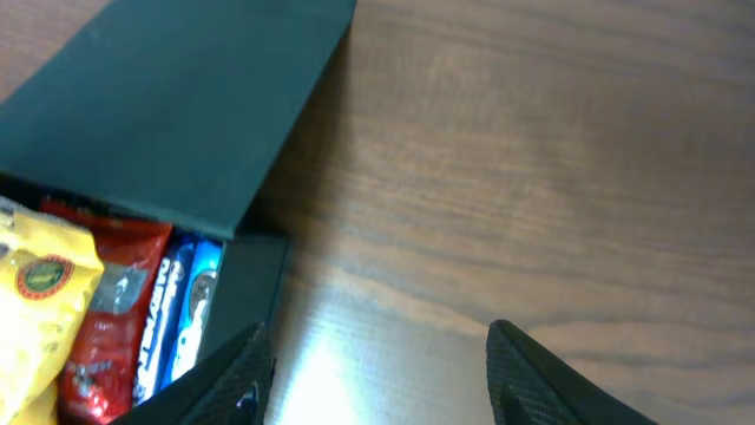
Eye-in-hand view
Do I correct left or right to get aligned with the yellow packet seen at (51, 266)?
Answer:
left
Do I correct left or right to get aligned with the red packet seen at (98, 376)?
Answer:
left
Do I correct left or right to get aligned with the lid seen at (148, 123)?
Answer:
left
Tell me whether the lid seen at (148, 123) is above or below the gripper axis in the wrist view, and how far.
Answer:
21 mm up
